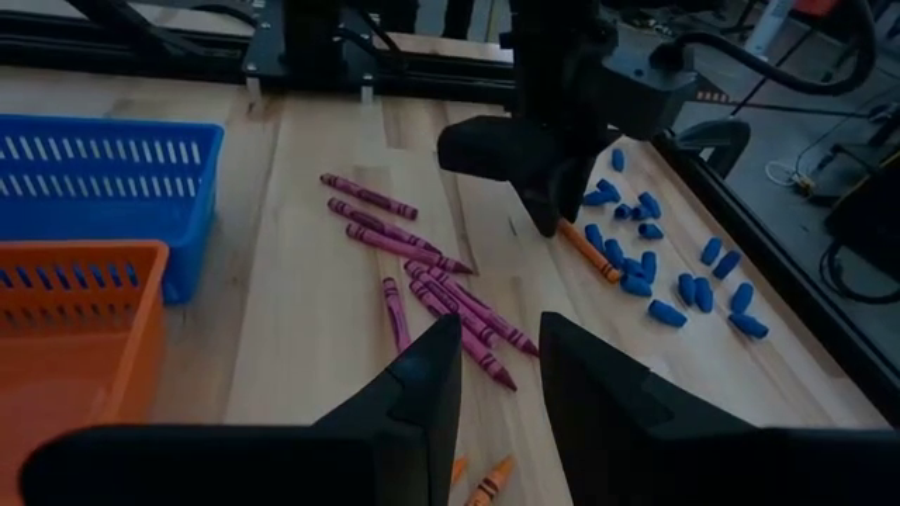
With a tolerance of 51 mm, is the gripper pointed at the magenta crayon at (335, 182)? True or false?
False
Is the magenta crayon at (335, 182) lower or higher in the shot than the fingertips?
Higher
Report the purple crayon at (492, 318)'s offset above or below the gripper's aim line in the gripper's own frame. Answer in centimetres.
8.1 cm down
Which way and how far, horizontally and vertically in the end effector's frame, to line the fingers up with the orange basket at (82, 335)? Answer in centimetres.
20.0 cm left, 6.3 cm down
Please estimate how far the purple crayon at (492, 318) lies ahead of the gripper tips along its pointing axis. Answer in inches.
6.1 in
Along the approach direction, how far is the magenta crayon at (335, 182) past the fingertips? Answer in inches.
10.2 in
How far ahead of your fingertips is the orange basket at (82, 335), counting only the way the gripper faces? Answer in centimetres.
10.4 cm
